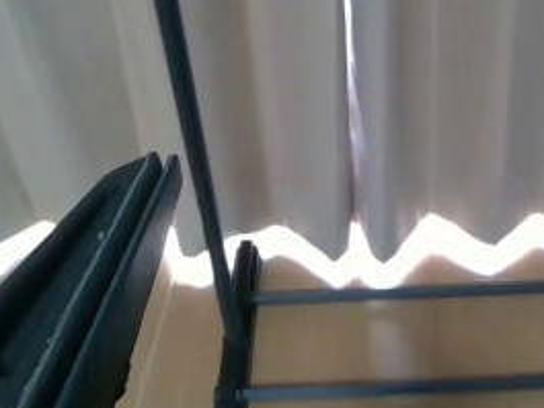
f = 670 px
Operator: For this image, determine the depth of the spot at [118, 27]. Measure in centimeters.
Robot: 89
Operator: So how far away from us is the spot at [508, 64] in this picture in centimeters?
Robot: 81
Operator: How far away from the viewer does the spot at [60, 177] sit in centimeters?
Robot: 104
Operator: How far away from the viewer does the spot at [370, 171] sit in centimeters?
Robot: 93
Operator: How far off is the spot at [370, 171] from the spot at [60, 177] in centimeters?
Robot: 45
